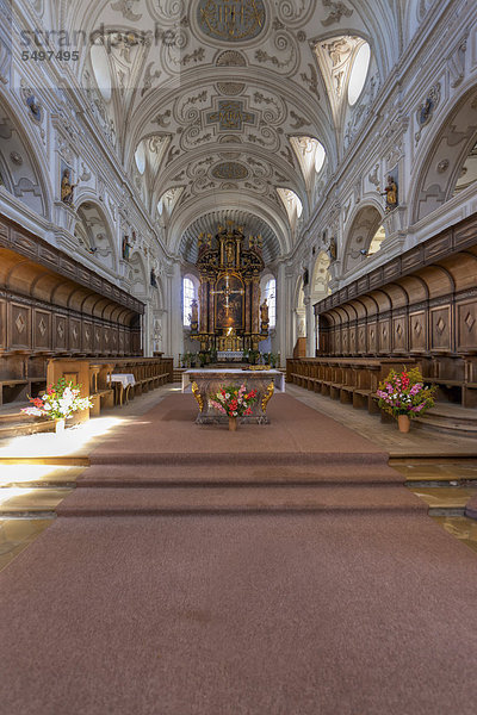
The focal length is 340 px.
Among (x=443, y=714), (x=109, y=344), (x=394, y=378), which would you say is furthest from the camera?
(x=109, y=344)

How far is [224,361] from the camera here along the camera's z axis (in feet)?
69.8

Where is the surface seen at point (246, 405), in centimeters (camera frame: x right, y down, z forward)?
(11, 71, 500)

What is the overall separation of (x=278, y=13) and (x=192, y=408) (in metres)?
12.6

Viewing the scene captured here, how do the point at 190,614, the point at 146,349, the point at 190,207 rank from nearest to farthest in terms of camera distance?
the point at 190,614, the point at 146,349, the point at 190,207

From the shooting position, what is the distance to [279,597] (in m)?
1.98

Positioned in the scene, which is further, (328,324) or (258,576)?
(328,324)

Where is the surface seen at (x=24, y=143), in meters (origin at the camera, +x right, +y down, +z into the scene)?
(-4.60, -4.60, 7.28)

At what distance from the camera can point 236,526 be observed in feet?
9.05

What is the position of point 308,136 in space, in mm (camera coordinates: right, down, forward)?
(2980, -9449, 14477)

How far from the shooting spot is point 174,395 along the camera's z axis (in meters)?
9.58

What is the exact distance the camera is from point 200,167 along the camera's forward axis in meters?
18.3

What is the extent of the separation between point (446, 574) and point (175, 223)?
21.8 m

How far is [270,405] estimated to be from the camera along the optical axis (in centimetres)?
750

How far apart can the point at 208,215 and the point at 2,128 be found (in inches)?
684

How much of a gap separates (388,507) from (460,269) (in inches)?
200

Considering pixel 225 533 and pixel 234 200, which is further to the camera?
pixel 234 200

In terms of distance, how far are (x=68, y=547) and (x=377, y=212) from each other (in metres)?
11.7

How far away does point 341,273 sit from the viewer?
12242 millimetres

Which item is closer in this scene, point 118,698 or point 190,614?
point 118,698

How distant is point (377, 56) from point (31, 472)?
1233cm

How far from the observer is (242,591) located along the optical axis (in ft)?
6.65

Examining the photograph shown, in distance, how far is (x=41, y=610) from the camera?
1867 mm
